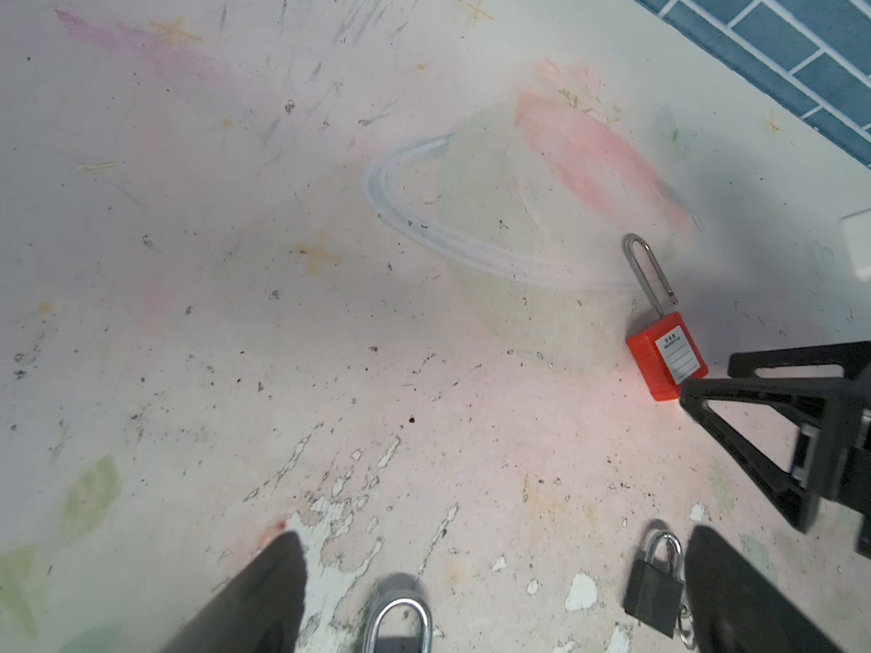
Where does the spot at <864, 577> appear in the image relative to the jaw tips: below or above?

Below.

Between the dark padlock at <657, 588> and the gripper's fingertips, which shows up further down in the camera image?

The dark padlock at <657, 588>.

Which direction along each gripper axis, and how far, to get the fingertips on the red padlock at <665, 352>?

Right: 0.120 m, then down: 0.081 m, then forward: 0.187 m.

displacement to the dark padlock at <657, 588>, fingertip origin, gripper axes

Right: 0.099 m, then down: 0.175 m, then forward: 0.099 m.

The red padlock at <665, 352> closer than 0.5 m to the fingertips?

Yes.

